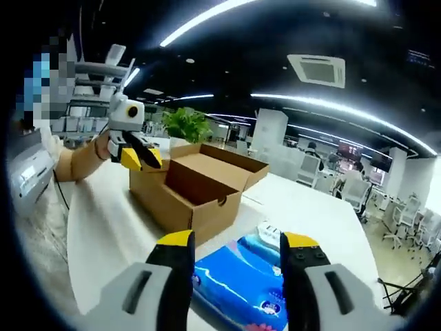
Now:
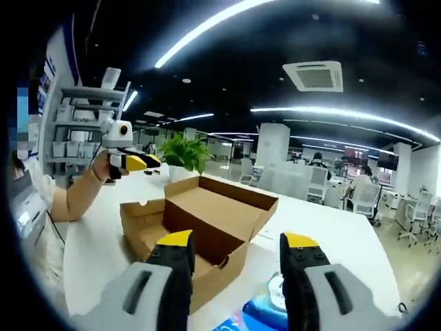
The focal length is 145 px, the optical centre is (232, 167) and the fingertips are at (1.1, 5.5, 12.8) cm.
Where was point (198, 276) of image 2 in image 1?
[200, 208]
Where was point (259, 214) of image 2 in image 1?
[250, 175]
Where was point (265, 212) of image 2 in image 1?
[255, 174]
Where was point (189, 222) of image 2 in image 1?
[192, 177]
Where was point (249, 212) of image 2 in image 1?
[242, 173]
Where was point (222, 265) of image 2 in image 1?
[221, 203]
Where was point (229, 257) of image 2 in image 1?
[227, 199]
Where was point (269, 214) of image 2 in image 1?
[260, 177]
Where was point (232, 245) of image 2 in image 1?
[228, 192]
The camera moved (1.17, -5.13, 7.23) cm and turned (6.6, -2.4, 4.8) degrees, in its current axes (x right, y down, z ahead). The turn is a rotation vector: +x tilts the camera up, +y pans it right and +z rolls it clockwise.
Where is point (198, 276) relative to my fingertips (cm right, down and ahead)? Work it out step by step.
Match in image 1: (200, 208)
Lens distortion: too large to triangulate
Depth by eye ≈ 14.3 cm
Right of the camera ≈ -4.3 cm
Down from the camera ≈ 14.0 cm
From the fingertips = (right, down, depth) - fingertips = (-4.3, 14.0, 14.3) - (1.1, 5.5, 12.8) = (-5.4, 8.5, 1.5) cm
Between the fingers? no
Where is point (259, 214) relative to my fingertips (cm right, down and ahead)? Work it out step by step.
Match in image 1: (250, 175)
Lens distortion: too large to triangulate
Depth by eye ≈ 34.6 cm
Right of the camera ≈ 6.8 cm
Down from the camera ≈ 11.8 cm
From the fingertips = (right, down, depth) - fingertips = (6.8, 11.8, 34.6) - (1.1, 5.5, 12.8) = (5.7, 6.3, 21.8) cm
Between the fingers? no
